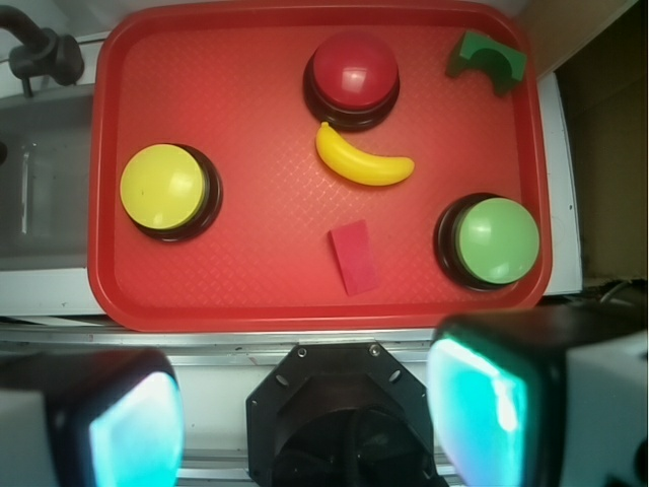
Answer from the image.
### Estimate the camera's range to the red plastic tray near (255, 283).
0.287 metres

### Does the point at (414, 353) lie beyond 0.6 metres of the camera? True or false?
false

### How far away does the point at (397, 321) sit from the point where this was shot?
0.276 metres

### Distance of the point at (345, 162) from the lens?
0.278 metres

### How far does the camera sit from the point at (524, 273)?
0.255 metres

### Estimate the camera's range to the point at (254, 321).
0.277 metres

